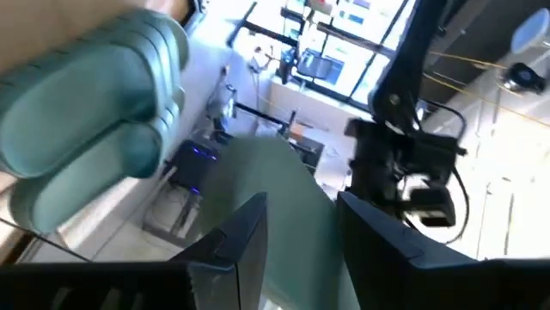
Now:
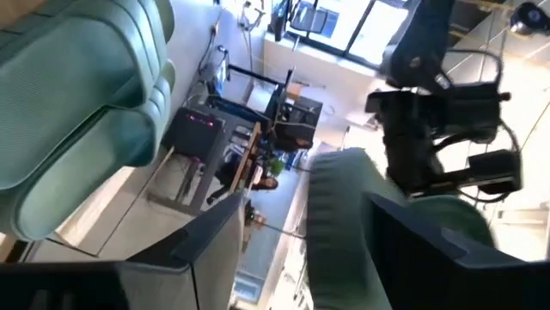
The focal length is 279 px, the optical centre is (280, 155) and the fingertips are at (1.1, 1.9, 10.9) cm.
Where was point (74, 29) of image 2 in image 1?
[106, 52]
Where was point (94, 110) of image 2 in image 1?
[111, 122]
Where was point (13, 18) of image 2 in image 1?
[62, 42]
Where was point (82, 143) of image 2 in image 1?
[95, 150]
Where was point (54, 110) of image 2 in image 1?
[79, 116]
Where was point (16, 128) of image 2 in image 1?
[48, 127]
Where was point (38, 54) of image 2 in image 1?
[76, 69]
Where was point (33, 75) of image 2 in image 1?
[69, 85]
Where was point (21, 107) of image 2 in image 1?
[54, 110]
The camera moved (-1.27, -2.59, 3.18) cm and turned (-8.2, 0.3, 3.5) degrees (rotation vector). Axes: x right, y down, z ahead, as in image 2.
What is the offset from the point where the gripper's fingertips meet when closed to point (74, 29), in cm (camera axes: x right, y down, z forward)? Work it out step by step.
Match in image 1: (106, 52)
Lens distortion: small, but the parallax is too slight for a reliable depth
Depth ≈ 22.0 cm
Right of the camera ≈ -16.5 cm
Down from the camera ≈ -10.0 cm
Offset = (right, down, depth) − fingertips = (-16.5, -10.0, 22.0) − (1.1, 1.9, 10.9) = (-17.6, -11.9, 11.1) cm
Is that point where the fingertips would close? no
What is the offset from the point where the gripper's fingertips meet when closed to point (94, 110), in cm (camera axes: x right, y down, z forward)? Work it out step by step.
Match in image 1: (111, 122)
Lens distortion: small
Without the rotation = (111, 122) rotated by (8.2, -0.3, -3.5) degrees = (102, 91)
Disparity in y = 91 − 110 = -19 px
Pixels from centre = 91 − 155 = -64 px
Depth = (focal length × move down − pixels from centre × move ahead) ÷ disparity = (279 × (-2.59) − (-64) × 3.18) ÷ (-19) = (-722.61 − (-203.52)) ÷ (-19) = -519.09 ÷ (-19) = 27.3 cm
Right of the camera ≈ -18.4 cm
Down from the camera ≈ -4.4 cm
Offset = (right, down, depth) − fingertips = (-18.4, -4.4, 27.3) − (1.1, 1.9, 10.9) = (-19.5, -6.3, 16.4) cm
Is that point where the fingertips would close? no
